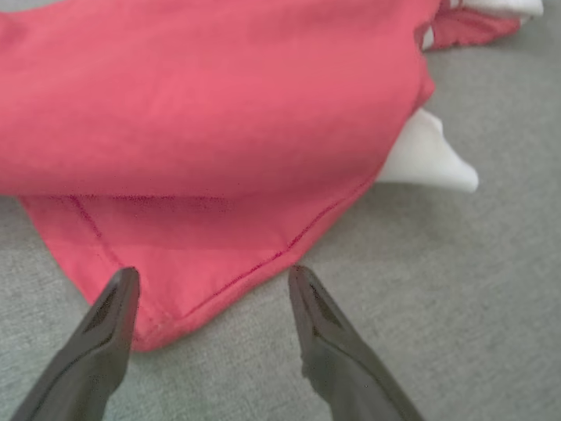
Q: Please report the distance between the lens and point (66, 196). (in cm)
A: 13.2 centimetres
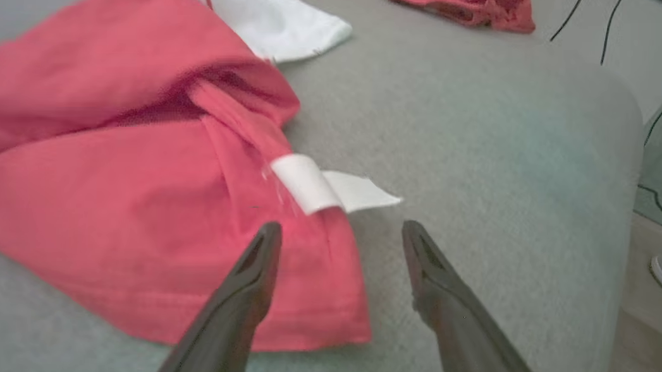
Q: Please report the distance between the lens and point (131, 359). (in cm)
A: 10.6 centimetres
